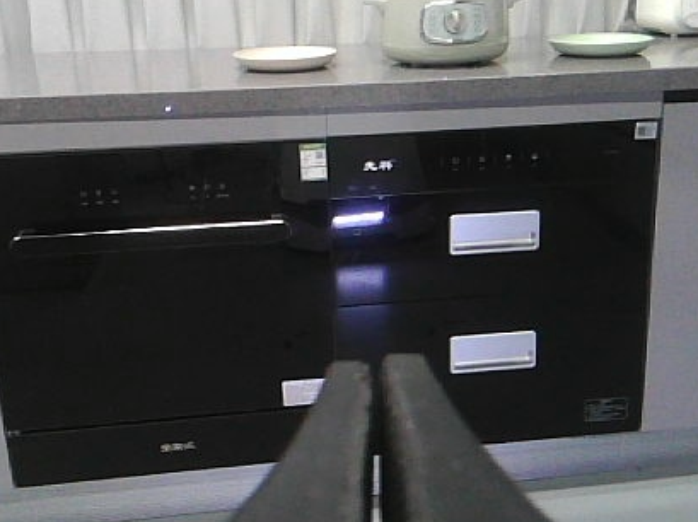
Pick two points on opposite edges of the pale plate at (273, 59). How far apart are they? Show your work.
True size ≈ 17.6 cm
Edge pixels: (236, 59), (333, 59)
Apparent size = 333 - 236 = 97 px
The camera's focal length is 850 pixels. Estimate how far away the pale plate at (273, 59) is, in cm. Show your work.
Depth = focal length * true size / apparent size = 850 * 17.6 / 97 = 154.2 cm
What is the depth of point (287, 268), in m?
1.478
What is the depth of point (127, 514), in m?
1.593
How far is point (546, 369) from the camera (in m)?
1.610
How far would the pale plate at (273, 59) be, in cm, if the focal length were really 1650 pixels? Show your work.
Depth = focal length * true size / apparent size = 1650 * 17.6 / 97 = 299.4 cm
